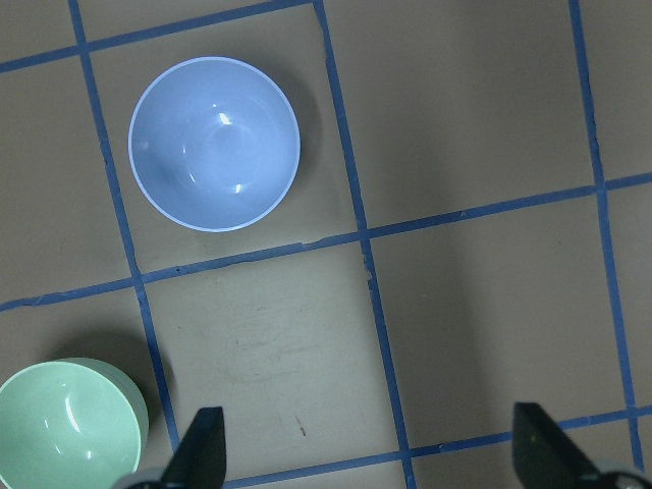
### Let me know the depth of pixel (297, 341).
The depth is 49.5 centimetres.

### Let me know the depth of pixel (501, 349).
The depth is 48.8 centimetres.

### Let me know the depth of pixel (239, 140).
The depth is 46.3 centimetres.

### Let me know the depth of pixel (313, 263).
The depth is 48.6 centimetres.

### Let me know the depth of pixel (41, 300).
The depth is 50.0 centimetres.

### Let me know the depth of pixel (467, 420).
The depth is 49.6 centimetres.

